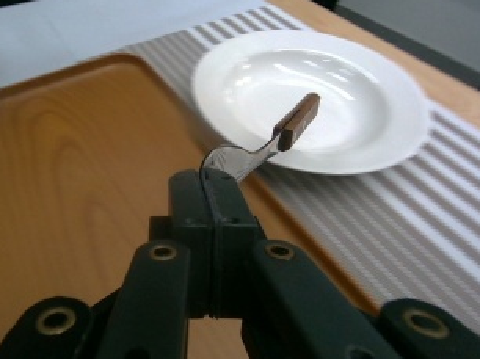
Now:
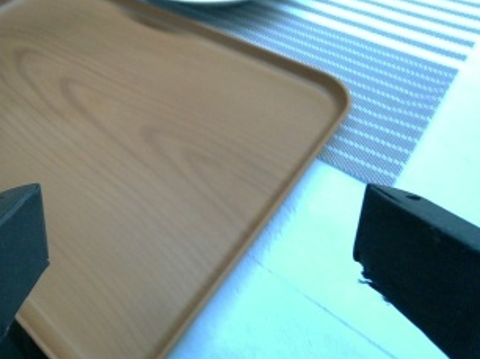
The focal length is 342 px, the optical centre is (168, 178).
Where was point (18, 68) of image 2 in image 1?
[53, 163]
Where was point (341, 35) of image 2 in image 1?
[425, 245]
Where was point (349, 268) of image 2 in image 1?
out of view
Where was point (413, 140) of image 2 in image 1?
out of view
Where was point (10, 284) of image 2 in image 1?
on the gripper
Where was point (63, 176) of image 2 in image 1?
hidden
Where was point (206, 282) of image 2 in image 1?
out of view
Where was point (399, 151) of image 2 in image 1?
out of view
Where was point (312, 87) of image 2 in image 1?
hidden
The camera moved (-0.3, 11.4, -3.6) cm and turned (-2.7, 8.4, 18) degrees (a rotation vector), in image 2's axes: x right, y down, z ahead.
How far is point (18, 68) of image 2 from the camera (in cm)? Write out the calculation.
Match in image 1: (53, 163)
Lens distortion: small
With the camera's turn undone = (53, 163) rotated by (2.7, -8.4, -18) degrees = (-7, 192)
Disparity in y = 192 − 68 = 124 px
Pixels from centre = 192 − 178 = 14 px
Depth = (focal length × move down − pixels from centre × move ahead) ÷ disparity = (342 × 11.4 − 14 × (-3.6)) ÷ 124 = (3898.8 − (-50.4)) ÷ 124 = 3949.2 ÷ 124 = 31.8 cm
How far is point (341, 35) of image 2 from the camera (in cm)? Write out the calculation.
Match in image 1: (425, 245)
Lens distortion: small
With the camera's turn undone = (425, 245) rotated by (2.7, -8.4, -18) degrees = (359, 156)
Disparity in y = 156 − 35 = 121 px
Pixels from centre = 156 − 178 = -22 px
Depth = (focal length × move down − pixels from centre × move ahead) ÷ disparity = (342 × 11.4 − (-22) × (-3.6)) ÷ 121 = (3898.8 − 79.2) ÷ 121 = 3819.6 ÷ 121 = 31.6 cm
